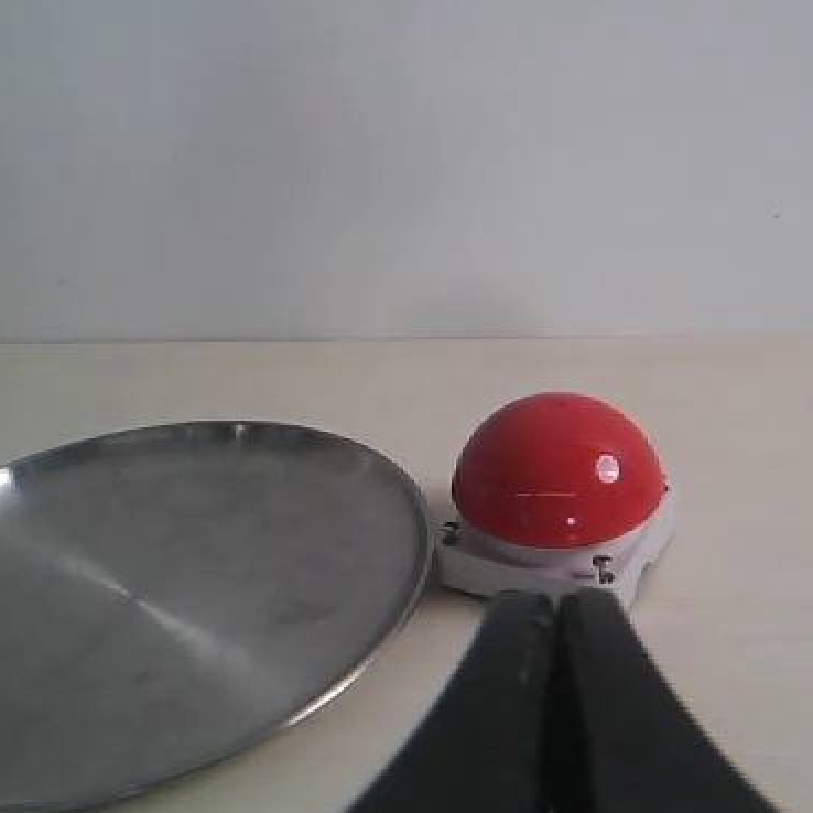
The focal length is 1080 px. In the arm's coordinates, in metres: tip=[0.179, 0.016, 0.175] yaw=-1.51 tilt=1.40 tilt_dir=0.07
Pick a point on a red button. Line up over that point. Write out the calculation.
Red button: at (556, 472)
Where the gripper would land: below the image
Offset right in the image ≈ -0.003 m
Offset up in the image ≈ 0.280 m
Image right, in the arm's axes = (cos(yaw), sin(yaw)) = (cos(-1.51), sin(-1.51)) = (0.061, -0.998)
Image up, in the arm's axes = (-sin(yaw), cos(yaw)) = (0.998, 0.061)
Move = offset right · image right + offset up · image up = -0.003 · (0.061, -0.998) + 0.280 · (0.998, 0.061) = (0.279, 0.020) m
Goal = tip + move = (0.179, 0.016) + (0.279, 0.020) = (0.458, 0.036) m
Length of the move = √(0.279² + 0.020²) = 0.280 m
Lined up to begin with (within 0.02 m)? 0.280 ≥ 0.02, so no
